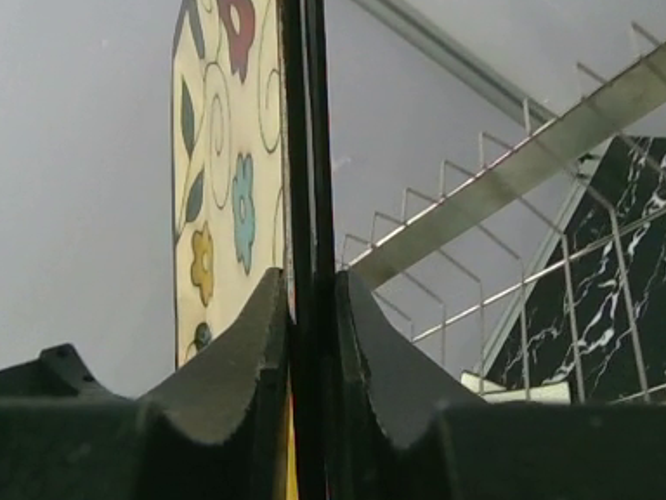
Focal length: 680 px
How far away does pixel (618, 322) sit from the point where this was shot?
72.9 cm.
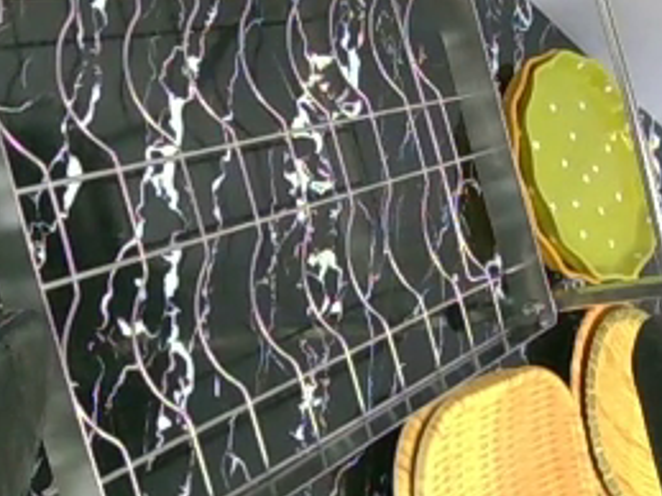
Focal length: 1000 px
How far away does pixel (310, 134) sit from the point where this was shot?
61.7 cm.
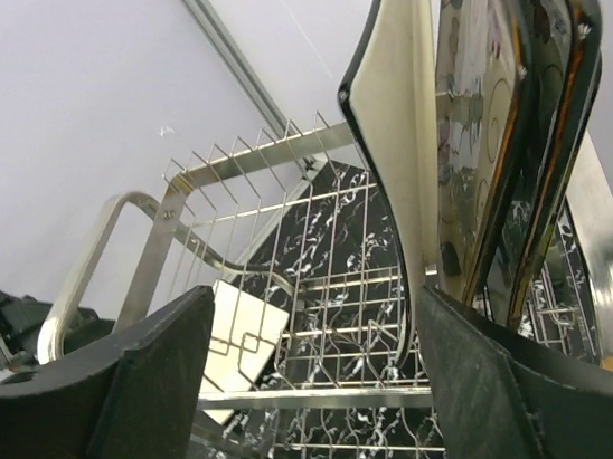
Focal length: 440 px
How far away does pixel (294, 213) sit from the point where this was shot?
93.0 cm.
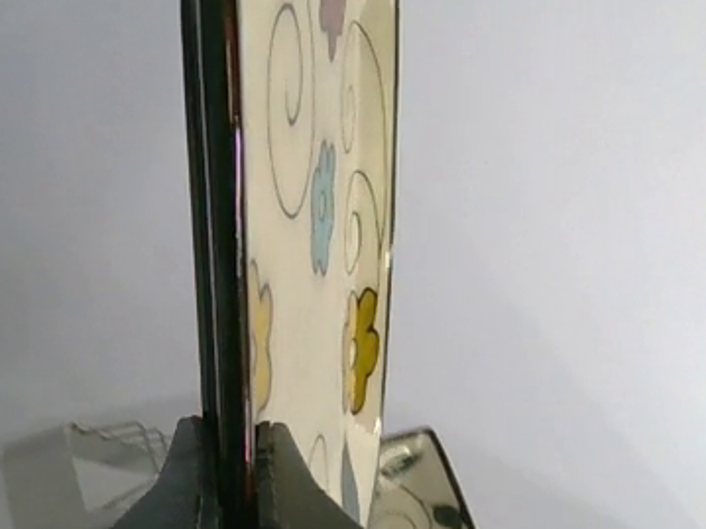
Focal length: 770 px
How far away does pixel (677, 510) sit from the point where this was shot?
91.5 cm.
